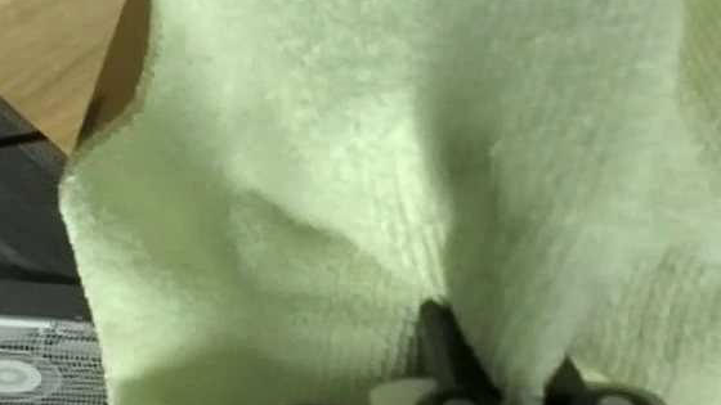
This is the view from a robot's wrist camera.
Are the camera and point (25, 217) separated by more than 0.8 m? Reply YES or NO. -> YES.
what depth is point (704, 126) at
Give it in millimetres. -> 158 mm.
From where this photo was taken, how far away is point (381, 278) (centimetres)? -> 15.1 cm.
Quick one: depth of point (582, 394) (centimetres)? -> 13.4 cm.
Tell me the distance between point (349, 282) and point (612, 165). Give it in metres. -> 0.044 m.
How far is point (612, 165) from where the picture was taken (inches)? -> 5.5 in.
